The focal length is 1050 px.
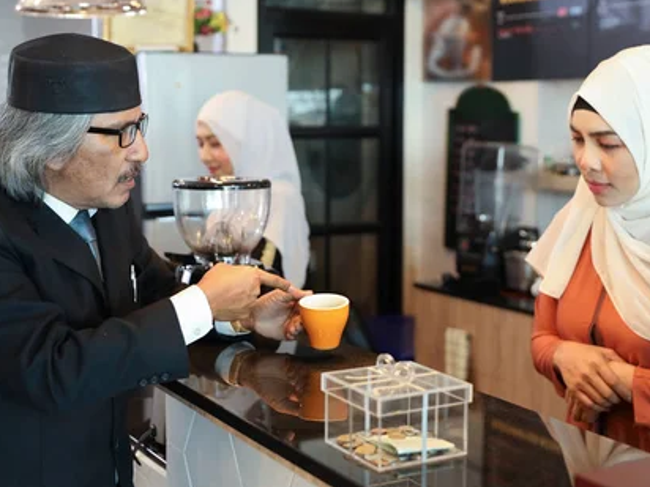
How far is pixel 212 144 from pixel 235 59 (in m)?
0.83

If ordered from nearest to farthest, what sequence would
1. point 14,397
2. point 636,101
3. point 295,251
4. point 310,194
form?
point 14,397, point 636,101, point 295,251, point 310,194

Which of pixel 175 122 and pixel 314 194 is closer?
pixel 175 122

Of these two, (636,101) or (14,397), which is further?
(636,101)

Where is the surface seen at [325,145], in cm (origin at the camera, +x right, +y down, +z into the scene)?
(0, -54, 584)

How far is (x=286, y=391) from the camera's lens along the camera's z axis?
1959 millimetres

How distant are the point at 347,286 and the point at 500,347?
162 centimetres

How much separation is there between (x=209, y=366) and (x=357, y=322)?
75 centimetres

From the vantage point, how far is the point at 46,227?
1.79m

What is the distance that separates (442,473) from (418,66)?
4.62 meters

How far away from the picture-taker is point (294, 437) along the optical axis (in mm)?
1693

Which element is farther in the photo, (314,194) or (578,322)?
(314,194)

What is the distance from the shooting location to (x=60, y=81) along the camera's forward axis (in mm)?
1724

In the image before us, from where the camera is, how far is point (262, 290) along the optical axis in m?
2.23

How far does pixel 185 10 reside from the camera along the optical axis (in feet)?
16.6

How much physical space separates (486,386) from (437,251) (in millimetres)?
1410

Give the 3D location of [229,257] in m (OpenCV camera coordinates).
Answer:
(-0.22, 0.03, 2.45)

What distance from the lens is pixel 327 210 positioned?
5.90m

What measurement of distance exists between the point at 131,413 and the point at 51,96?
1053 mm

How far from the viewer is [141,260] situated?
7.13 ft

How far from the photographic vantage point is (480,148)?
531 centimetres

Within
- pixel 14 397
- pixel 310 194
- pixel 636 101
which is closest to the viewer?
pixel 14 397

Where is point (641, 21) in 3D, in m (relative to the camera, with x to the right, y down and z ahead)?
(1.33, -0.93, 4.38)
